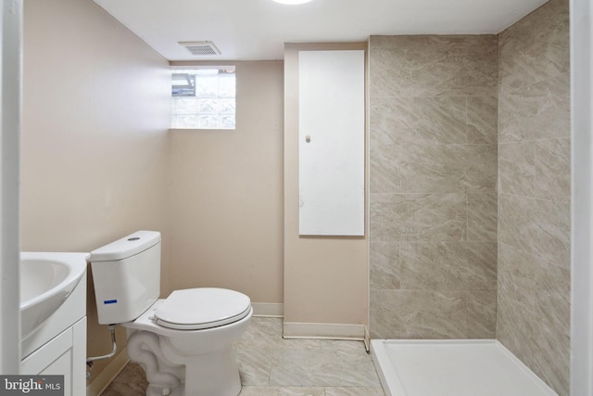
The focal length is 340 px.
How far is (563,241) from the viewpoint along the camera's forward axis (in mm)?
1688

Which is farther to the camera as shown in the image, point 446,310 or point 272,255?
point 272,255

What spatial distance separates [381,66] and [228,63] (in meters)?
1.27

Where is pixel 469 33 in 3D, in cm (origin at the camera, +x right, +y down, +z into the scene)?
(113, -107, 224)

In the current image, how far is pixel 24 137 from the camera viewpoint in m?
1.37

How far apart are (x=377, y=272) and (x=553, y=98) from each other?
54.8 inches

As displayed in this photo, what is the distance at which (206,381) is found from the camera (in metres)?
1.78

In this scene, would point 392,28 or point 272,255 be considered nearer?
point 392,28

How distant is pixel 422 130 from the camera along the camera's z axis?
2.28 metres

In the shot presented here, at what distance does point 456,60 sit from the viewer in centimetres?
225

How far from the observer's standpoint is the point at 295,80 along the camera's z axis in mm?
2453

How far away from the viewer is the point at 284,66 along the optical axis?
2.45 meters

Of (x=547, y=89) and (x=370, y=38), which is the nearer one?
(x=547, y=89)

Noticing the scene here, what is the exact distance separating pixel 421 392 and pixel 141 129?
7.64 ft

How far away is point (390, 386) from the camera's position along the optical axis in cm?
181

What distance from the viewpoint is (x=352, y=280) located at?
248cm

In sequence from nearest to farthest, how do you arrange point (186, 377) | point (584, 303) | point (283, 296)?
point (584, 303)
point (186, 377)
point (283, 296)

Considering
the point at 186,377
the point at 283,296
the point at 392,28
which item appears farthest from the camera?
the point at 283,296

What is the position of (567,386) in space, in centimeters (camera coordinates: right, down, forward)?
(133, 92, 168)

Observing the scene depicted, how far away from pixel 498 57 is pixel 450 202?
39.0 inches

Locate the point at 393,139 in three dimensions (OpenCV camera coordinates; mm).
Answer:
(647, -390, 2289)

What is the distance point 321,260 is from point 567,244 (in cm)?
143

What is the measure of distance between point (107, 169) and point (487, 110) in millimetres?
2377
